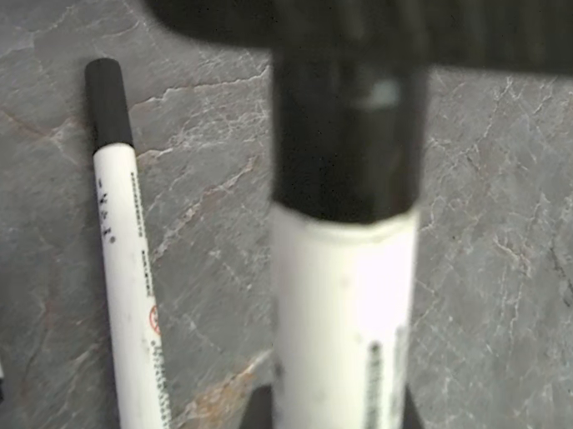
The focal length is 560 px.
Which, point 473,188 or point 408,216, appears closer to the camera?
point 408,216

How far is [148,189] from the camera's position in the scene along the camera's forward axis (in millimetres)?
212

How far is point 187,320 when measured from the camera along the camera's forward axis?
0.201 meters

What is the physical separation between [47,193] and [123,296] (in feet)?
0.147

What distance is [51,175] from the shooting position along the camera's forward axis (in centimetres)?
19.9

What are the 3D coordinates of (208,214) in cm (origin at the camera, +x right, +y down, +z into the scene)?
(-2.9, -0.1, 21.7)

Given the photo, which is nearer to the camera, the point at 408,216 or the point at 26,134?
the point at 408,216

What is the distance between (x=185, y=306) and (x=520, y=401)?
142 millimetres

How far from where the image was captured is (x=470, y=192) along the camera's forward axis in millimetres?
276

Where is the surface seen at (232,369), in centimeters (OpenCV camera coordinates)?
(-1.7, 4.6, 20.2)

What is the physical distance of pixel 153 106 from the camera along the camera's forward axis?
0.224m

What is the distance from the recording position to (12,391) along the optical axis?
0.175 metres

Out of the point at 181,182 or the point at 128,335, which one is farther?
the point at 181,182

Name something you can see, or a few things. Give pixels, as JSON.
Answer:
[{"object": "black cap", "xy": [345, 134]}]

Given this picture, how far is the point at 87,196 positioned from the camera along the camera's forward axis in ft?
0.661

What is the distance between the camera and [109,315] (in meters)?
0.192

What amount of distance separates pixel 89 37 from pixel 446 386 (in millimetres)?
191

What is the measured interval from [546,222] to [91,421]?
224 millimetres
